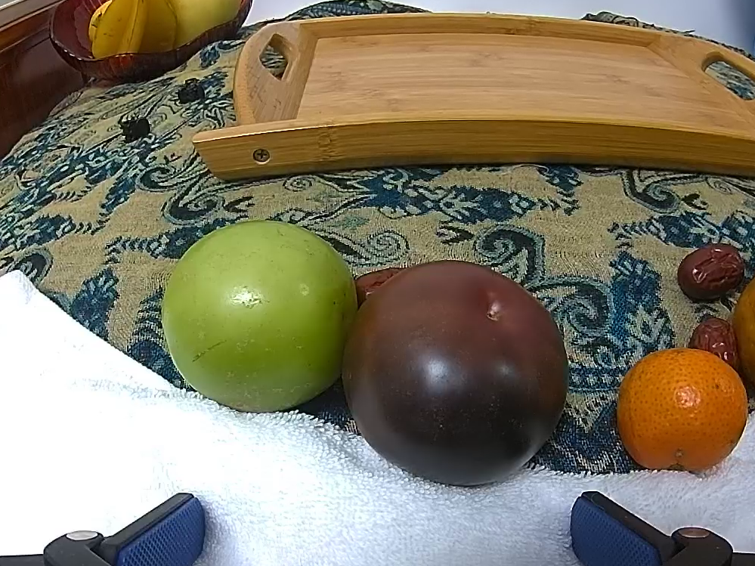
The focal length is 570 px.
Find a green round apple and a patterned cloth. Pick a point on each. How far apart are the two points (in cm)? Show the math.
Green round apple: at (261, 299), depth ≈ 14.4 cm
Patterned cloth: at (93, 211), depth ≈ 26.0 cm
Offset in the image plane ≈ 13.8 cm
Depth offset = 26.0 − 14.4 = 11.6 cm
Distance = √(offset in the image plane² + depth offset²) = √(13.8² + 11.6²) = 18.0 cm
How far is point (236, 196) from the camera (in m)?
0.253
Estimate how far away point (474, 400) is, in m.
0.134
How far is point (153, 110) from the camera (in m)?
0.351
